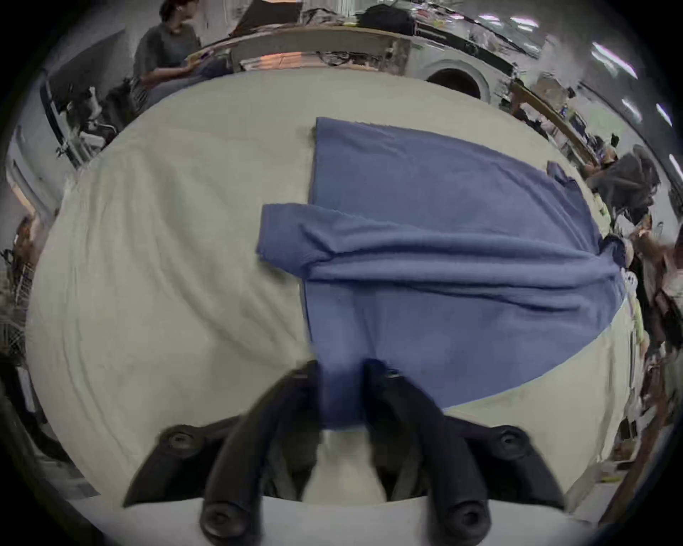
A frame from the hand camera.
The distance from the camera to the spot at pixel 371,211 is 14.8 centimeters.
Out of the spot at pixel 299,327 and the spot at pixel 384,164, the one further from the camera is the spot at pixel 384,164.
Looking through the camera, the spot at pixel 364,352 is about 13.0 centimeters away.
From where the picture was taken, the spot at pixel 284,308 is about 11.7 centimeters away.
